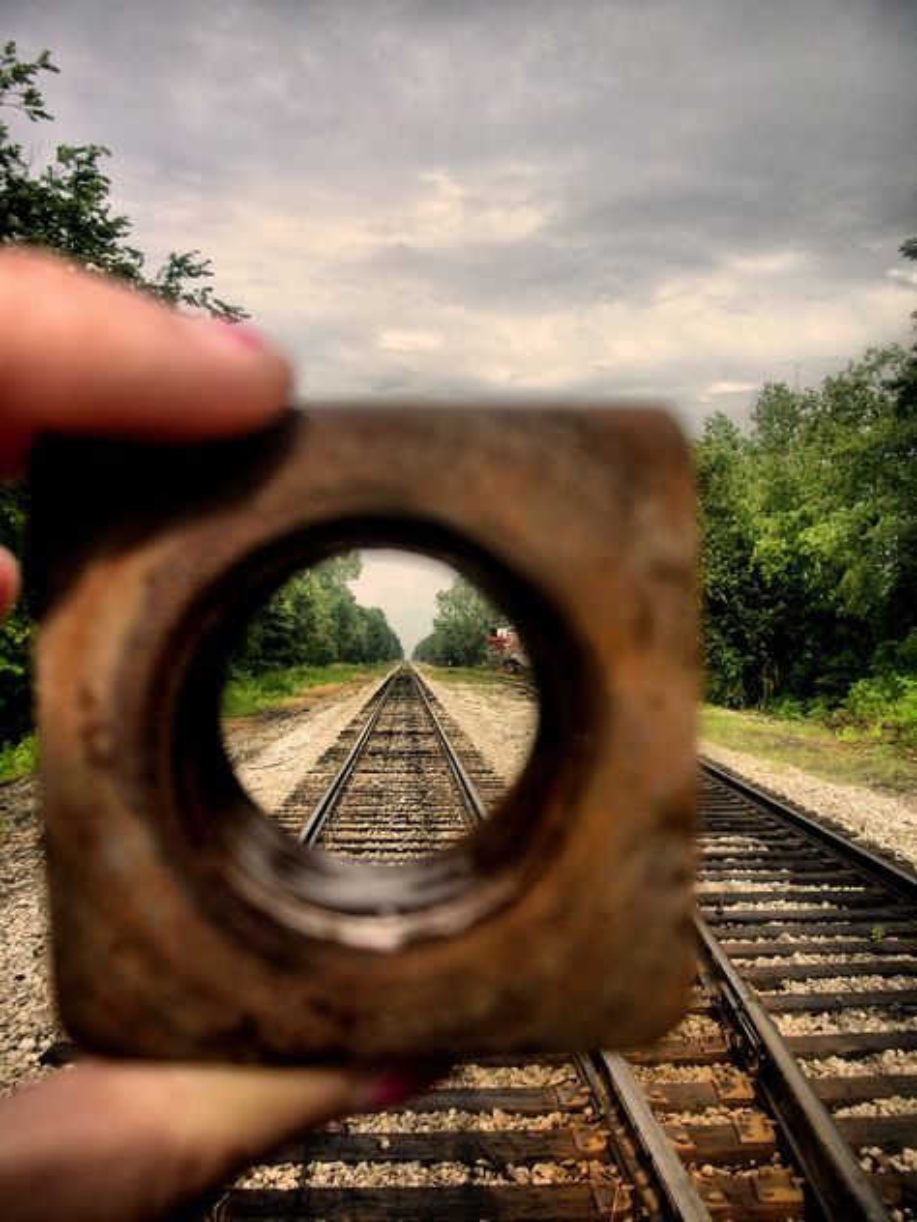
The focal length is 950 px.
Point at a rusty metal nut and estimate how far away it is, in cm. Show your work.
Location: (324, 921)
Edge pixels: (51, 892), (689, 590)
Span in the image = √((689 − 51)² + (892 − 590)²) = 706 px
Real span ≈ 4.9 cm
Distance from the camera = focal length × real span ÷ span in the image = 950 × 4.9 ÷ 706 = 6.6 cm
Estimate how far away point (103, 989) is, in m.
0.07
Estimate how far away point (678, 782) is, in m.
0.07
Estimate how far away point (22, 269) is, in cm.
6.7
